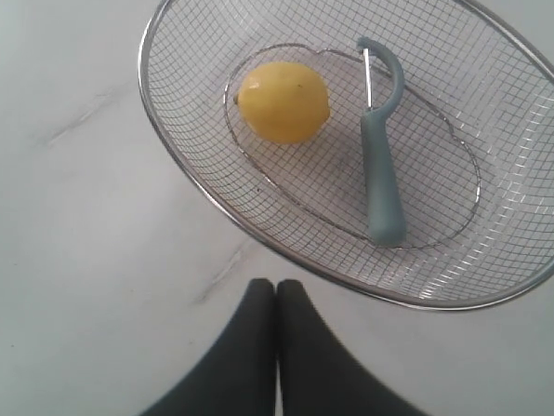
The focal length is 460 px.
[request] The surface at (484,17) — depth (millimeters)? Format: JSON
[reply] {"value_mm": 310}
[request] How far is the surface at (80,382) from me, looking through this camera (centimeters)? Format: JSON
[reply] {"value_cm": 31.6}
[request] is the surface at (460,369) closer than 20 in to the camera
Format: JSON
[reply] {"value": true}
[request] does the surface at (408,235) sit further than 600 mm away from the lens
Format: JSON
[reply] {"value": false}
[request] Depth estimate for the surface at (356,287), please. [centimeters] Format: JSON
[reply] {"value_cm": 27.1}
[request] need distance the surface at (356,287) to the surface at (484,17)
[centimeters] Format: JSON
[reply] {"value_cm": 20.2}
